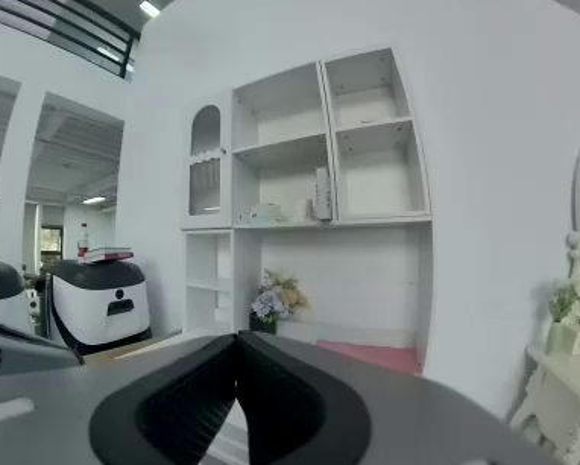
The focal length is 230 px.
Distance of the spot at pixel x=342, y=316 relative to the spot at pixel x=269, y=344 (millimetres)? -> ~944 millimeters.
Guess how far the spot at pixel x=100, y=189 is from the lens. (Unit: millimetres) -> ~3702 millimeters.
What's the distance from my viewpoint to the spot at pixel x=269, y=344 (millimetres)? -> ~97 millimeters.
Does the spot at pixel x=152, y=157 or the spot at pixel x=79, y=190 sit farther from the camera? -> The spot at pixel x=79, y=190.
